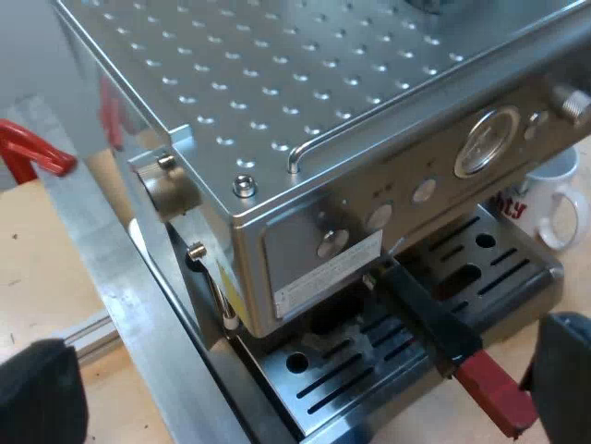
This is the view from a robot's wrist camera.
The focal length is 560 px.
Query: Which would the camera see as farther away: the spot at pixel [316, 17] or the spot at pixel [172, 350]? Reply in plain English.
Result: The spot at pixel [172, 350] is further away.
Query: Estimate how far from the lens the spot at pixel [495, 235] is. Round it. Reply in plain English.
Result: I'd estimate 55 centimeters.
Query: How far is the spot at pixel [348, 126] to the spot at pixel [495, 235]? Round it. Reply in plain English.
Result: 35 centimeters or so.
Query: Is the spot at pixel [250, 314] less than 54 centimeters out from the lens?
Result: yep
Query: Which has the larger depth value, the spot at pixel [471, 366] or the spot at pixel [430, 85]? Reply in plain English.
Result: The spot at pixel [471, 366] is farther.
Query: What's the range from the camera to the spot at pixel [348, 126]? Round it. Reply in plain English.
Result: Roughly 25 centimeters.
